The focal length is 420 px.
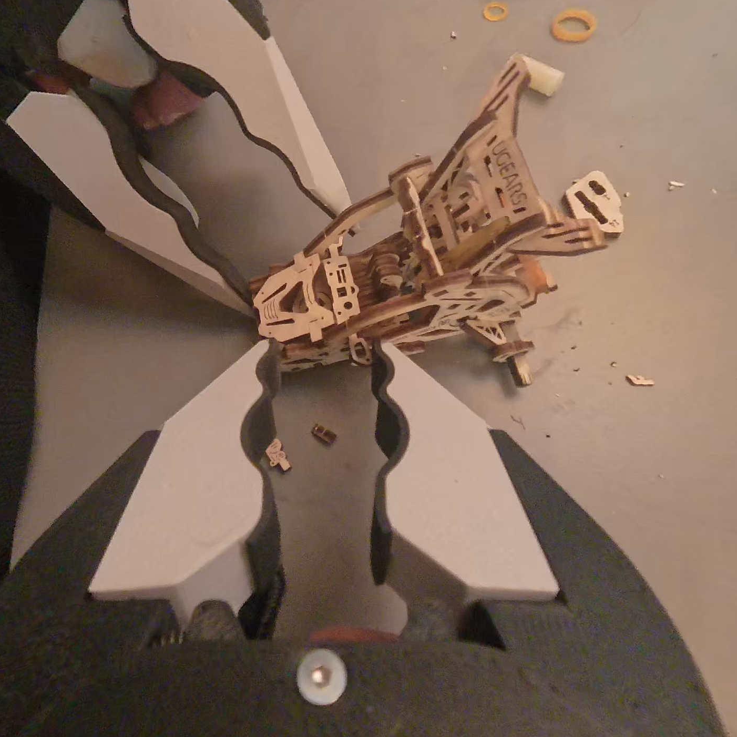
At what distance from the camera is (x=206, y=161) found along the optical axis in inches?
8.19

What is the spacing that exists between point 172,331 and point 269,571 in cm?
13.2

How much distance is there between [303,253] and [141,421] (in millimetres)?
92

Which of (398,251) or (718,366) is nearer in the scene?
(398,251)

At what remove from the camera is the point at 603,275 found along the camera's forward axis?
186 mm

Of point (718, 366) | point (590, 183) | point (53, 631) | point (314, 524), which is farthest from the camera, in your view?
point (590, 183)

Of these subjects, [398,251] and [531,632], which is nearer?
[531,632]

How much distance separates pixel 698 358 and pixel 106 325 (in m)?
0.238

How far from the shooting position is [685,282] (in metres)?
0.184

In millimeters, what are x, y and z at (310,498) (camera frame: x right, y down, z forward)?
(-22, 48, 151)

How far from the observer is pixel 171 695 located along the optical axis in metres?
0.044

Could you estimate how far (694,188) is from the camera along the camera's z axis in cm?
20.1

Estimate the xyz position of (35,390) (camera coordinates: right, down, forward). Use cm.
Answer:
(-14.1, 0.9, 16.4)

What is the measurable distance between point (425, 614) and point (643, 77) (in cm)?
27.0

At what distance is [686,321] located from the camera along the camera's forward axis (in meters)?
0.178

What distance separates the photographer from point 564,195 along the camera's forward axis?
200 millimetres

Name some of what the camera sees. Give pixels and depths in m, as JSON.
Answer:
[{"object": "white tube", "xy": [543, 79], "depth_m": 0.215}]

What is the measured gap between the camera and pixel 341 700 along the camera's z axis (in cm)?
4.7
